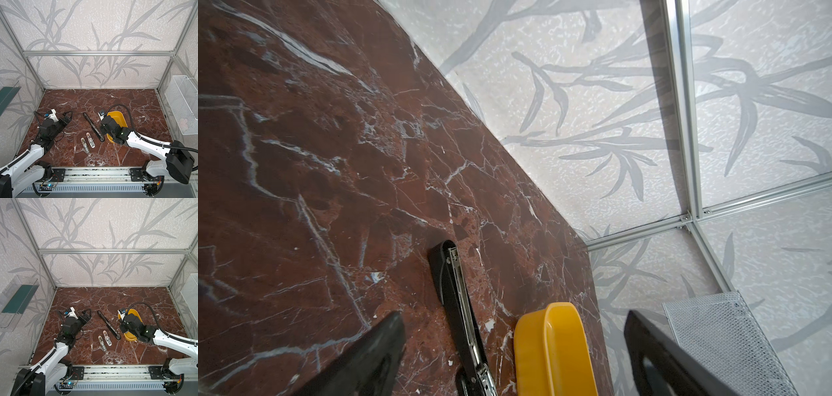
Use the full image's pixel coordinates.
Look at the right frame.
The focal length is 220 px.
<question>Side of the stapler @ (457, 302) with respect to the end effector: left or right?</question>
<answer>Left for the stapler @ (457, 302).</answer>
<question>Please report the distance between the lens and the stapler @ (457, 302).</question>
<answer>Somewhere near 0.251 m.</answer>
